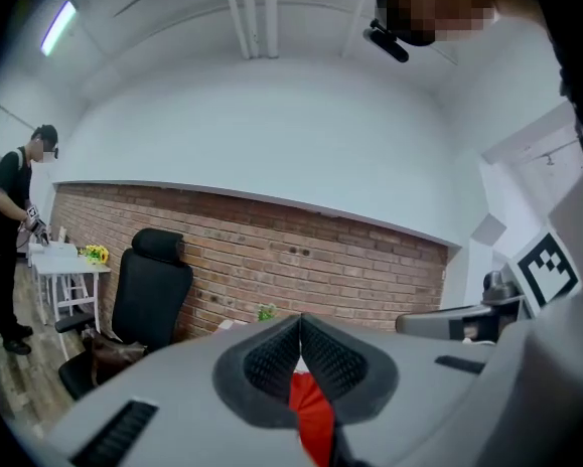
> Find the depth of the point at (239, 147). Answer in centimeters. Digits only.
75
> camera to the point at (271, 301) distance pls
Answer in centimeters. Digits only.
77
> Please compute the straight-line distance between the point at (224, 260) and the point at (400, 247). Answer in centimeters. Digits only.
106
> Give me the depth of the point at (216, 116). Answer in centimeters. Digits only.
79
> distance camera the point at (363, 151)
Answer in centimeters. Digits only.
76
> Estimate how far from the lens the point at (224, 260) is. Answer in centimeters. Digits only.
80
